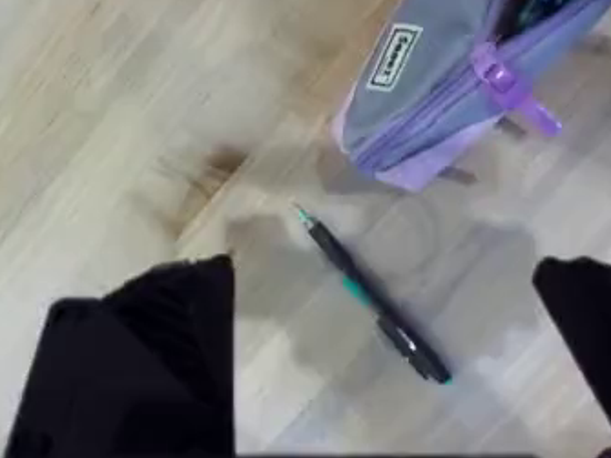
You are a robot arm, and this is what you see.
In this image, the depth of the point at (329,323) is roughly 43.7 cm.
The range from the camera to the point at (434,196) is 43.4 cm.
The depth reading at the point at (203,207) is 43.9 cm.
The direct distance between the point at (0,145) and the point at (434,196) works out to 29.6 cm.
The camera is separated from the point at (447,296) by 43.5 cm.
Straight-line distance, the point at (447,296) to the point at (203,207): 16.8 cm.
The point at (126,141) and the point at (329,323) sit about 18.2 cm from each other.
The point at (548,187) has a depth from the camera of 43.2 cm.
